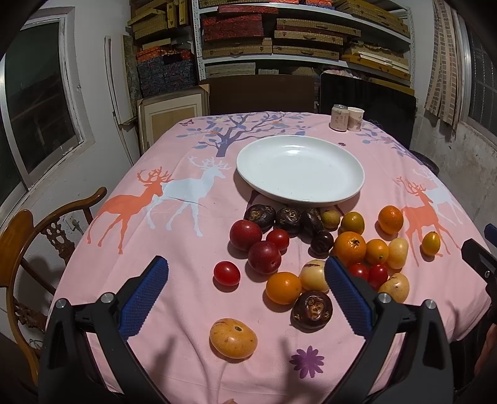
Of the pair the small orange @ (390, 218) and the pink cloth, the one farther out is the small orange.
Depth-wise, of the white plate and the tomato @ (226, 274), the nearer is the tomato.
The physical width of the tomato @ (226, 274) comes out to 30 mm.
